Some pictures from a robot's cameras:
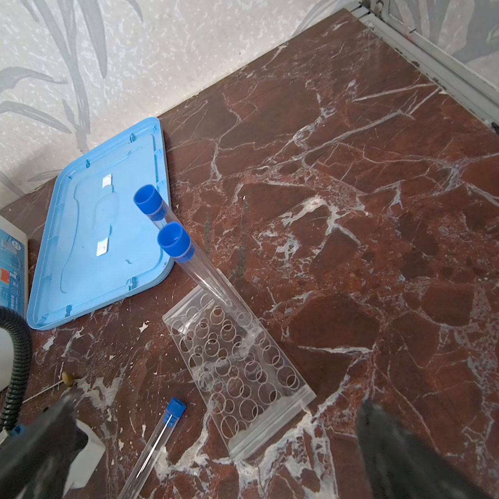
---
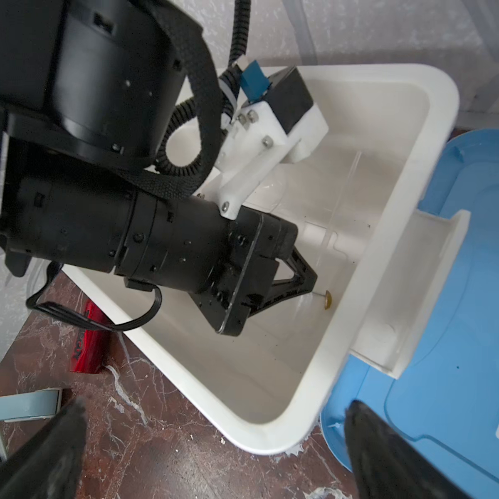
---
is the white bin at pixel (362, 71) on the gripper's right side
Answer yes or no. Yes.
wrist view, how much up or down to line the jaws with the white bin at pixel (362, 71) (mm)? up: 104
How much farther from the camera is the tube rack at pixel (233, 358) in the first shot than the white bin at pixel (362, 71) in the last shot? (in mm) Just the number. 80
